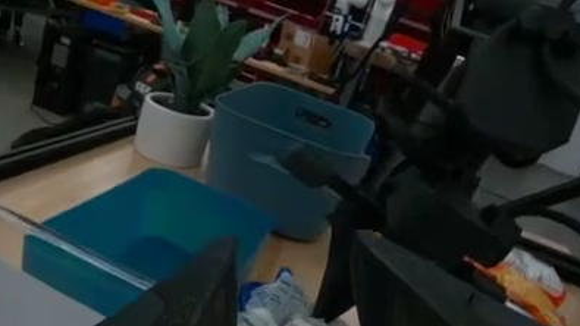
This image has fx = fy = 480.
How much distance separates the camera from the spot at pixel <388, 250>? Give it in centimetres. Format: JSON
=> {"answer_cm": 9.2}
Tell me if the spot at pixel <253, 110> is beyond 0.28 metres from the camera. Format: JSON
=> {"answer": true}
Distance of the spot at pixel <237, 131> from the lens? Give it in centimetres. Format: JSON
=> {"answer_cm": 51.3}
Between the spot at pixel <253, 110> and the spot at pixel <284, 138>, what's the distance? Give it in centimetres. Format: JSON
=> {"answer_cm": 18.6}
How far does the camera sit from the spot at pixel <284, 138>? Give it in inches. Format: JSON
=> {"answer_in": 19.6}
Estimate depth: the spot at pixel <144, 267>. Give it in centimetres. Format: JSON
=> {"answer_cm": 39.9}
